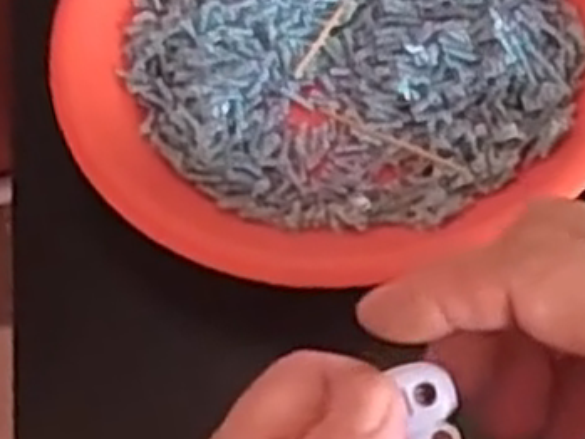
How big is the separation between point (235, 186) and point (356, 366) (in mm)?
123

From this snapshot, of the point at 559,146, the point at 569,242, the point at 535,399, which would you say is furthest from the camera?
the point at 559,146

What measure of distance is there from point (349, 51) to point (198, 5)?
5.6 cm

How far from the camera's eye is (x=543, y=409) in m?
0.29

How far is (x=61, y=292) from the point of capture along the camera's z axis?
0.40m

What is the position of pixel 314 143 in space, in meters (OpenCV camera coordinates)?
(0.007, -0.025, 0.399)

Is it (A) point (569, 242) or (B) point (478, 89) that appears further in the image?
(B) point (478, 89)

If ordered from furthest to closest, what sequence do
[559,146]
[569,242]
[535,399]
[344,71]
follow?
[344,71] > [559,146] > [535,399] > [569,242]

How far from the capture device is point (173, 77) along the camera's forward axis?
16.04 inches

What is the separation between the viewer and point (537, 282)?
24.4cm

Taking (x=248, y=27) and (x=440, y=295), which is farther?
(x=248, y=27)

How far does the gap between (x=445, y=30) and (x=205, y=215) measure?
0.334ft

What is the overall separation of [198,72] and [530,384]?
0.17 metres

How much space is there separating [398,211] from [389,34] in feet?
0.22

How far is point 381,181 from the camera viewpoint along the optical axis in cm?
38.9

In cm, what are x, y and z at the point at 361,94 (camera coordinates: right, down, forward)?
(2.3, -4.2, 40.3)

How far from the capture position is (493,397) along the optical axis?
0.954ft

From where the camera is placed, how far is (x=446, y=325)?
0.849ft

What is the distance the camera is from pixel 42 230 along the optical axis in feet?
1.34

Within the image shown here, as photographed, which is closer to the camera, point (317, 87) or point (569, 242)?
point (569, 242)

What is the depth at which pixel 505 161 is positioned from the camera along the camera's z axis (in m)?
0.37

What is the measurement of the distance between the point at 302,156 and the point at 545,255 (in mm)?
159

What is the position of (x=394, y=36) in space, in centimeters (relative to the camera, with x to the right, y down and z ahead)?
(3.4, -6.2, 40.6)
